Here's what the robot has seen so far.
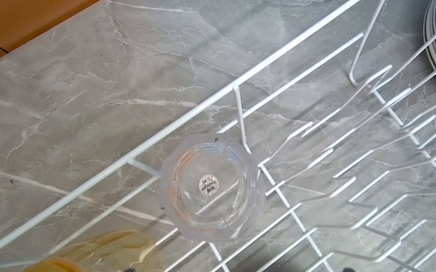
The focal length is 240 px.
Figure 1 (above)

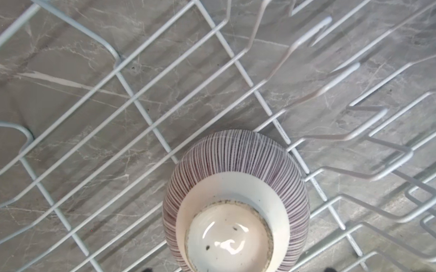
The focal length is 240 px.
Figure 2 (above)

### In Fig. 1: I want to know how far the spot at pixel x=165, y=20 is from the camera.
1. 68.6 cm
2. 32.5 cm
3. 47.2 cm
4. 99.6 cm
2.

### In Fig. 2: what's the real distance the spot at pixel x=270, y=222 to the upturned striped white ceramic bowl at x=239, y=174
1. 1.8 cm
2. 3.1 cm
2.

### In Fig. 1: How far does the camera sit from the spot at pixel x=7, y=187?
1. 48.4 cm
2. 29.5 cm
2.

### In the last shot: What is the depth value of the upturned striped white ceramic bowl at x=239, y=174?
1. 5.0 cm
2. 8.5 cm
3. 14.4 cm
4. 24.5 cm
3.

